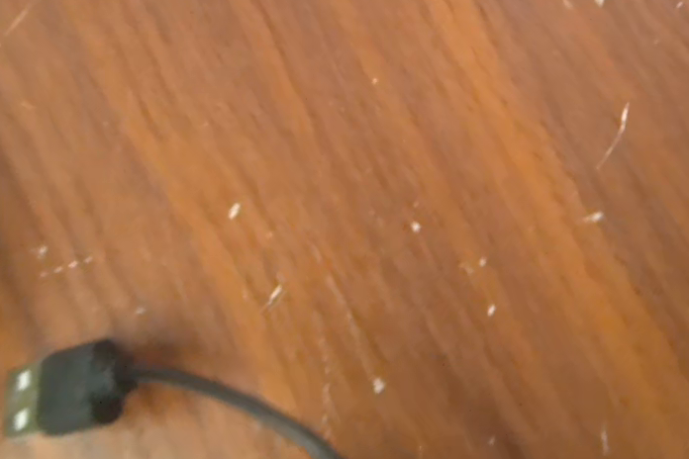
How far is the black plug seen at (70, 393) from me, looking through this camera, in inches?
4.6 in
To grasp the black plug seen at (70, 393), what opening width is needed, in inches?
0.5 in
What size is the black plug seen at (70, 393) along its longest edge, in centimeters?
2.4 cm
